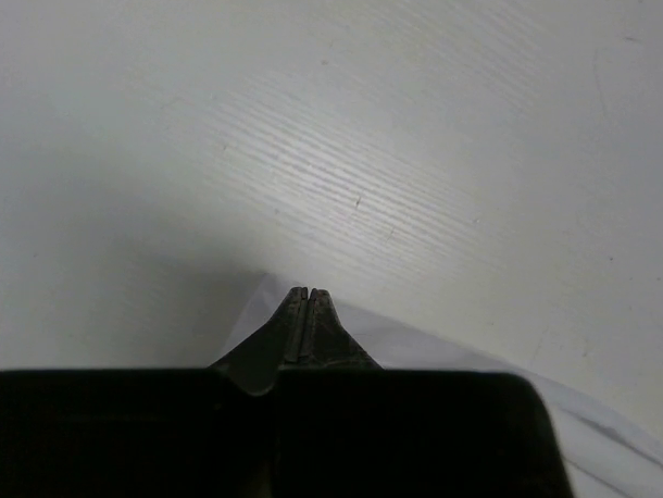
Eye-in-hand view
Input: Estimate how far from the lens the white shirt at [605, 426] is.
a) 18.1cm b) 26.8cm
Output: b
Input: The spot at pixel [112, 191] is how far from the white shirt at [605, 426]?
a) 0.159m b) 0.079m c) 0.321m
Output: c
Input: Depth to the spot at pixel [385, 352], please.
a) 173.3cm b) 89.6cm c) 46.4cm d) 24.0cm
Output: d
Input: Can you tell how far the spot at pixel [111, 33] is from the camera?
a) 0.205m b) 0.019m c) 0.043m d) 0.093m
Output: a
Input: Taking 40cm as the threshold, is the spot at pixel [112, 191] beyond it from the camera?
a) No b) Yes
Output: a
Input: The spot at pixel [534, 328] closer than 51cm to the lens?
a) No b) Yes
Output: b
